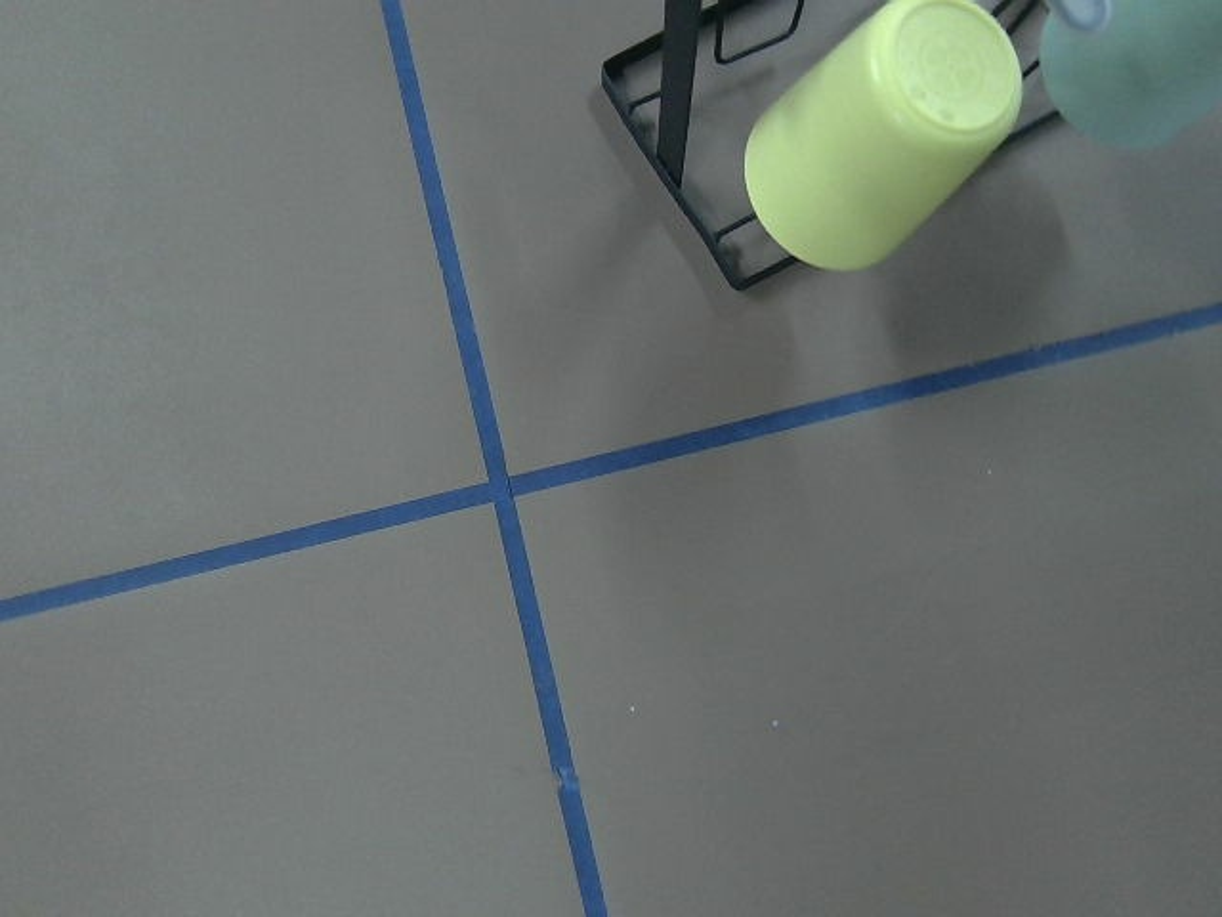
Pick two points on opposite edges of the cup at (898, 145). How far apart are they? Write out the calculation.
Real size ≈ 6.3 cm
Endpoints: (820, 62), (947, 196)
Size in pixels = √((947 − 820)² + (196 − 62)²) = 185 px
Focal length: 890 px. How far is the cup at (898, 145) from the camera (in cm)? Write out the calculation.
Depth = focal length × real size / size in pixels = 890 × 6.3 / 185 = 30.3 cm
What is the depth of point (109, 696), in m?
0.41
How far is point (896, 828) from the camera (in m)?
0.40
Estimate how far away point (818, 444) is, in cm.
42.4
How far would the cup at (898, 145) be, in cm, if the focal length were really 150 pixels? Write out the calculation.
Depth = focal length × real size / size in pixels = 150 × 6.3 / 185 = 5.1 cm
